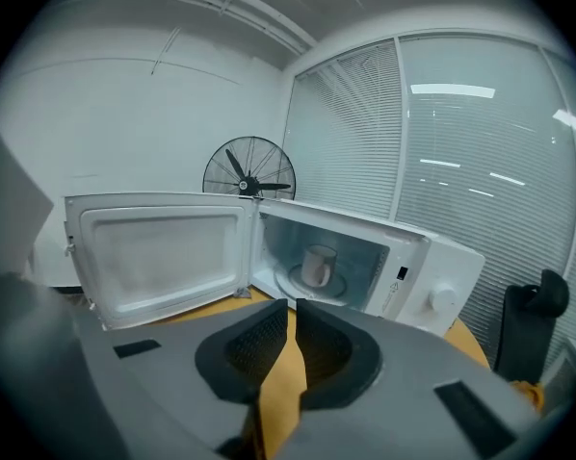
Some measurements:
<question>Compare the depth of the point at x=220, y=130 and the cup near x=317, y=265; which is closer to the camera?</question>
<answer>The cup near x=317, y=265</answer>
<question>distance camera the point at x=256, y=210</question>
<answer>About 33.8 cm</answer>
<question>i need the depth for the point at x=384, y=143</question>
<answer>About 68.0 cm</answer>
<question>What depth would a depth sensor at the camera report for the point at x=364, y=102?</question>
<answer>About 71.8 cm</answer>
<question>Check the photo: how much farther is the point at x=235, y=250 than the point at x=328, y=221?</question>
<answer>About 7.6 cm</answer>
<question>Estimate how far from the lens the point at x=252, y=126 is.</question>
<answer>About 122.2 cm</answer>
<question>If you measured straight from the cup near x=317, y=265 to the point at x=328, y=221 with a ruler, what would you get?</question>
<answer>About 12.8 cm</answer>
